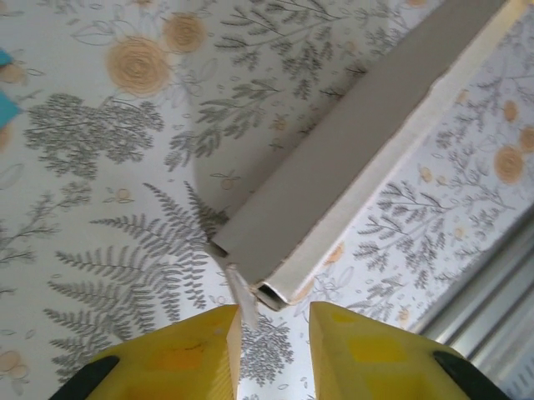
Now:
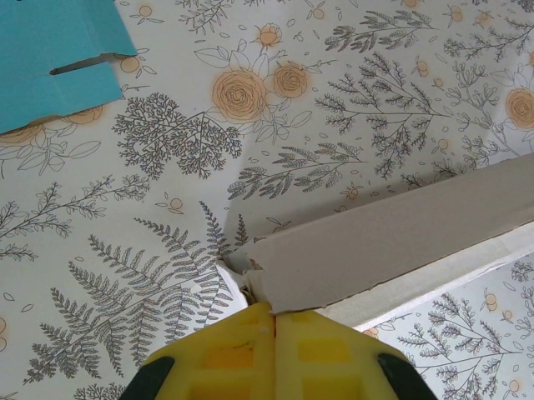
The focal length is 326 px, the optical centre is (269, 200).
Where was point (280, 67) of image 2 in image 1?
[168, 22]
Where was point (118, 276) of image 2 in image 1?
[99, 276]
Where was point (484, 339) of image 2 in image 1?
[427, 206]
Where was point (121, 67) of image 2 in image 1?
[3, 79]
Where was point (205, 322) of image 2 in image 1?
[192, 284]
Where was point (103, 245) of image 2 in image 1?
[72, 256]
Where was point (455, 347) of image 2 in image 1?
[406, 222]
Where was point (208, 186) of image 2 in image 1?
[145, 166]
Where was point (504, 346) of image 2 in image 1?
[444, 205]
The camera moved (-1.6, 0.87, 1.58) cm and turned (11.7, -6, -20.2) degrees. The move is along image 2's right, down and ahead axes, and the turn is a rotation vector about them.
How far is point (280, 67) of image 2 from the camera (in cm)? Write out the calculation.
In image 1: (168, 22)
Lens distortion: small
With the camera's turn undone = (168, 22) rotated by (-11.7, 6, 20.2) degrees = (260, 87)
Disparity in x = 260 - 280 = -20 px
Pixels from centre = 260 - 269 = -9 px
Depth = (focal length * move right - pixels from centre * move ahead) / disparity = (326 * (-1.6) - (-9) * 1.58) / (-20) = (-521.6 - (-14.22)) / (-20) = -507.38 / (-20) = 25.4 cm
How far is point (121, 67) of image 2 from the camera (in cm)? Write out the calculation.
In image 1: (3, 79)
Lens distortion: small
With the camera's turn undone = (3, 79) rotated by (-11.7, 6, 20.2) degrees = (109, 88)
Disparity in y = 88 - 67 = 21 px
Pixels from centre = 88 - 200 = -112 px
Depth = (focal length * move down - pixels from centre * move ahead) / disparity = (326 * 0.87 - (-112) * 1.58) / 21 = (283.62 - (-176.96)) / 21 = 460.58 / 21 = 21.9 cm
